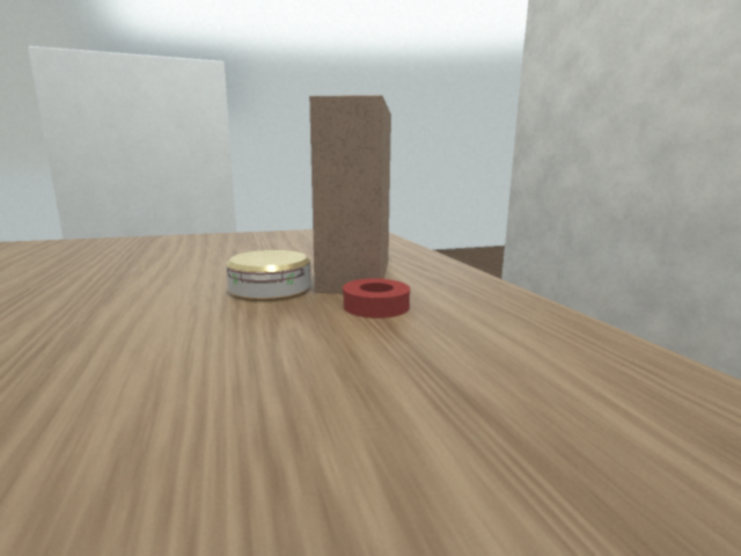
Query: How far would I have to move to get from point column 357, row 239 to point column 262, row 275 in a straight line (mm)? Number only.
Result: 98
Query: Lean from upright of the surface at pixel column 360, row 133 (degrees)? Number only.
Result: 0
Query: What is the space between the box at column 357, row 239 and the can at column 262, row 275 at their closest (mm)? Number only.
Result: 6
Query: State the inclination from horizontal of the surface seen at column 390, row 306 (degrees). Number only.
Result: 90
